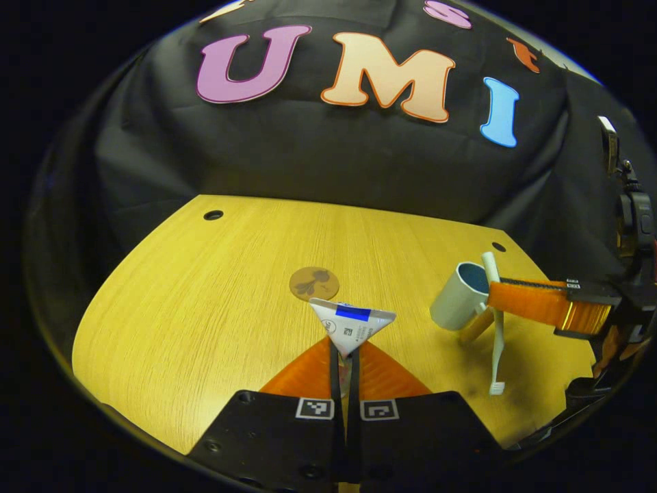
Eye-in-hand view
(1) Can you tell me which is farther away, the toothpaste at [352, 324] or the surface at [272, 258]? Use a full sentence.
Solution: In terms of distance to the camera, between the toothpaste at [352, 324] and the surface at [272, 258] the larger belongs to the surface at [272, 258].
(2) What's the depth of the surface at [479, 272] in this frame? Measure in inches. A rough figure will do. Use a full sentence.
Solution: From the viewpoint of this photo, the surface at [479, 272] is 11 in away.
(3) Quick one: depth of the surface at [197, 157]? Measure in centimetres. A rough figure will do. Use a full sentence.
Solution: The estimated depth of the surface at [197, 157] from the camera is 52 cm.
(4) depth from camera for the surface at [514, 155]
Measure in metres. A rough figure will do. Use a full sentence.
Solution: The surface at [514, 155] lies at roughly 0.50 m from the camera.
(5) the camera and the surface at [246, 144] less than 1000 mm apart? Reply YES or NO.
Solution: YES
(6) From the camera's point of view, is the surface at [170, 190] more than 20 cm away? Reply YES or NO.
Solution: YES
